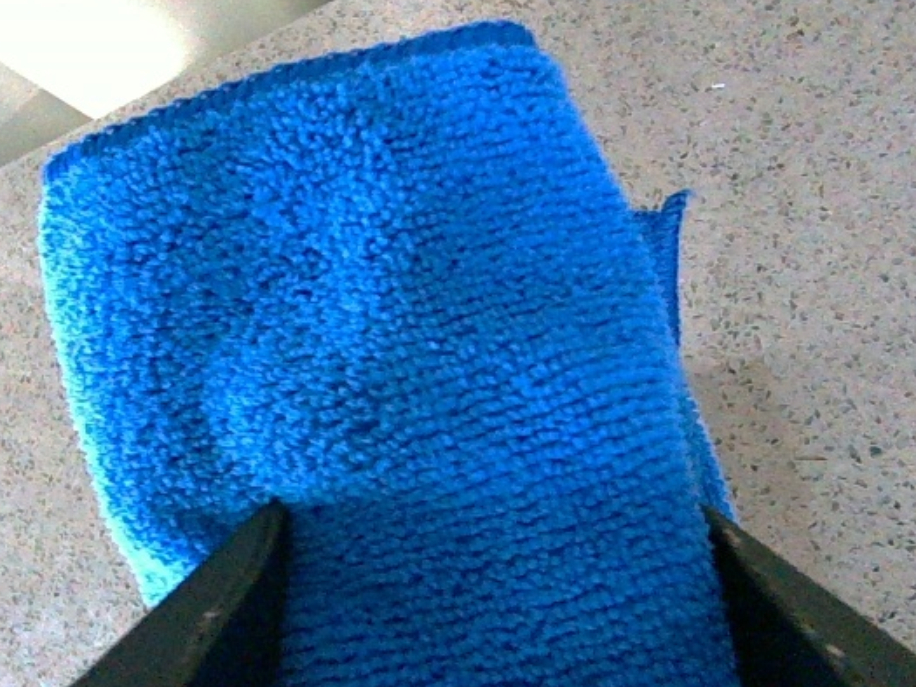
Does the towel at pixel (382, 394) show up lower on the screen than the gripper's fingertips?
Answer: no
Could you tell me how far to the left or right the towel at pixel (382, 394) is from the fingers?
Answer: left 14 mm
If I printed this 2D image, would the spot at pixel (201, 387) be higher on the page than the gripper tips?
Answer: yes
